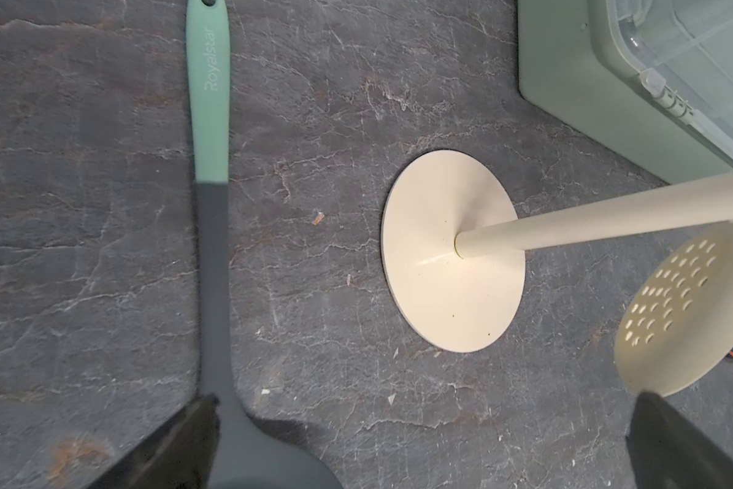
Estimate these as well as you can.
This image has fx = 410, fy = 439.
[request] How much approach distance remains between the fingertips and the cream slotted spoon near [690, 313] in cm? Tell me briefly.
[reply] Roughly 7.9 centimeters.
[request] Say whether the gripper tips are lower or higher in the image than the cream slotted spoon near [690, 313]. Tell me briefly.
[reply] In the image, the gripper tips appear lower than the cream slotted spoon near [690, 313].
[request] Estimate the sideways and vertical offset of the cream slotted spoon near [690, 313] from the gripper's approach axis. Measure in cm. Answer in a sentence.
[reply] It's 11.9 centimeters to the right and 4.1 centimeters down in the gripper's frame.
